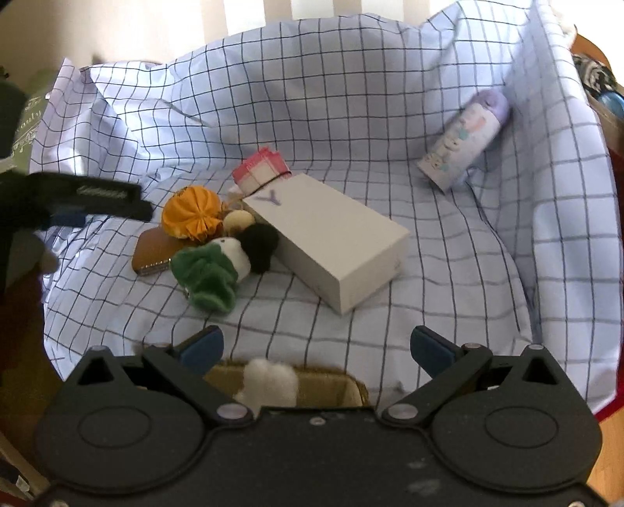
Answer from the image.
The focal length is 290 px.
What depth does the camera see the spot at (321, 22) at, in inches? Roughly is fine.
14 in

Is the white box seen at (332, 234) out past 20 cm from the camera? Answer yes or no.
yes

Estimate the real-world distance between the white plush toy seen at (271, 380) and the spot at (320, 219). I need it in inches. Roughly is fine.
6 in

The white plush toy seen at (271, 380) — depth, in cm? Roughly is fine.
21 cm

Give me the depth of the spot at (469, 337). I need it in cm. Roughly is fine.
24 cm

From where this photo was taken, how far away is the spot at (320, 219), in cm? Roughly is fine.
29 cm

